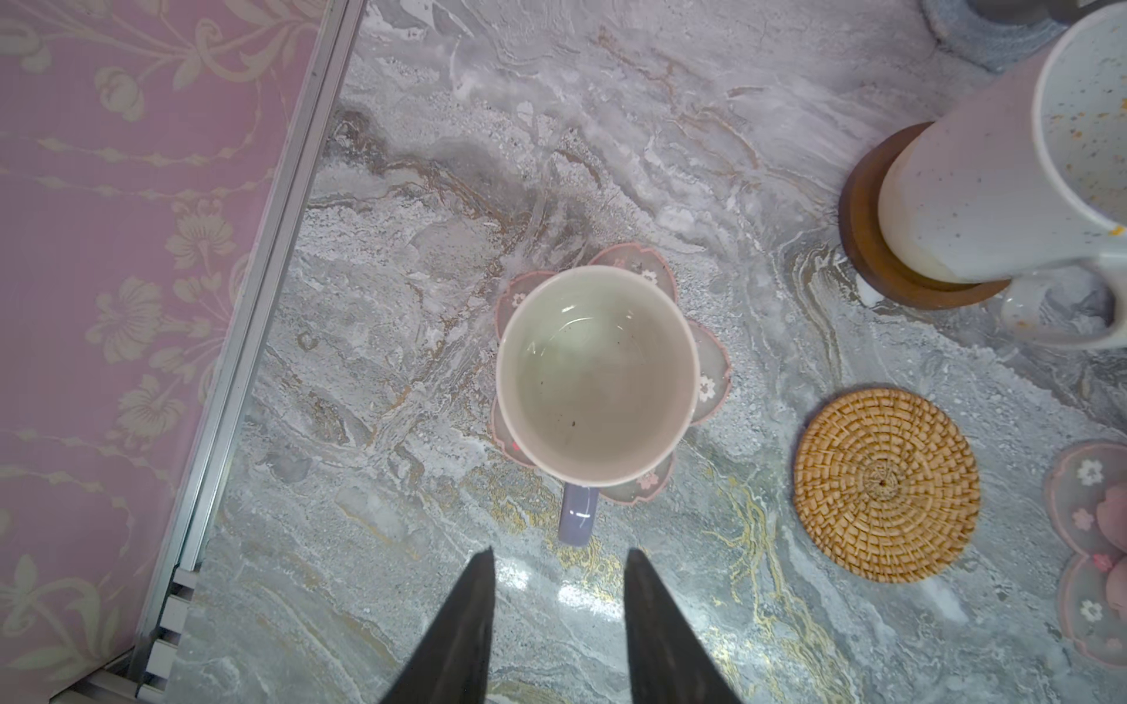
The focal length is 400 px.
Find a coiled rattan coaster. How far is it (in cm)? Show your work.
Position in the image: (886, 475)
Edges: (795, 485), (978, 485)
Size in the image = 978 - 795 = 183 px
Real size ≈ 10.7 cm
Distance from the camera = focal length · real size / size in the image = 400 · 10.7 / 183 = 23.4 cm
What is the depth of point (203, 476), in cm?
29.3
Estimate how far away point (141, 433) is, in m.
0.28
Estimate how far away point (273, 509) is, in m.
0.26
